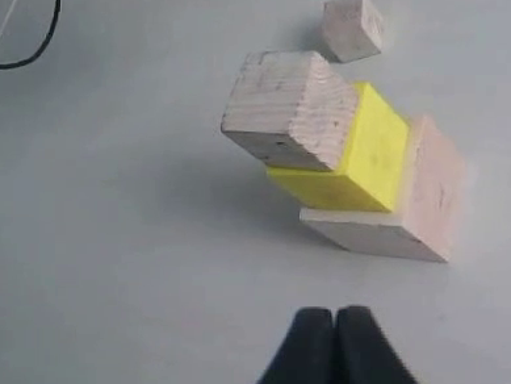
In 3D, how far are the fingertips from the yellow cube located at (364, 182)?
25.4 cm
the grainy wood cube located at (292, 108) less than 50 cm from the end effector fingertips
Yes
